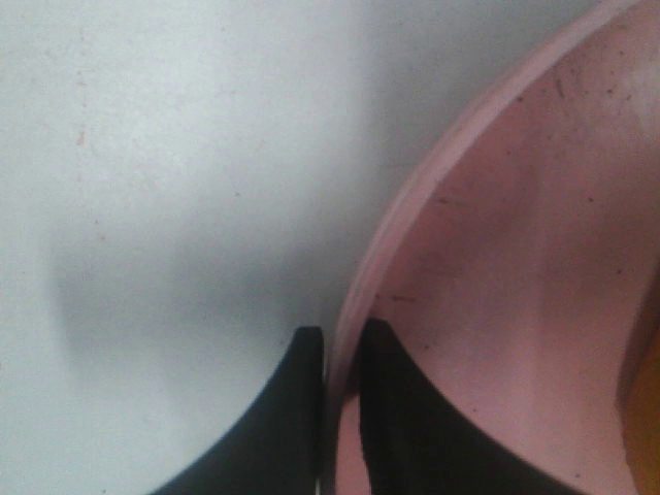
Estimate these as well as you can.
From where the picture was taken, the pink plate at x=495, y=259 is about 4.7 in away.
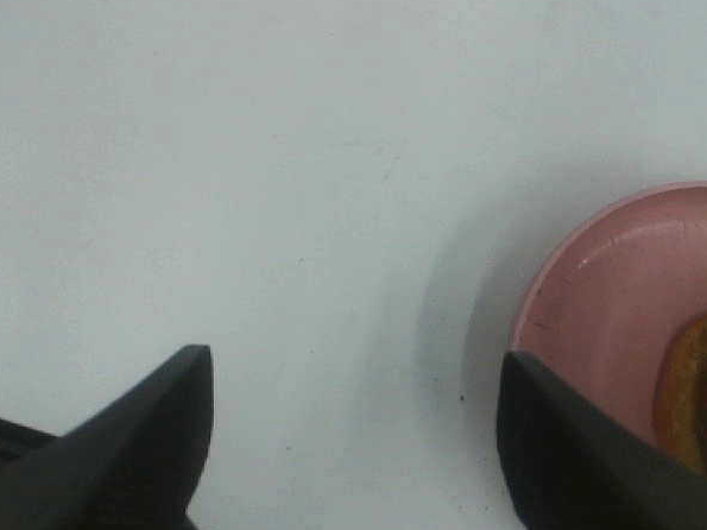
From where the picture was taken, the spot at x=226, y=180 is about 11.7 in away.
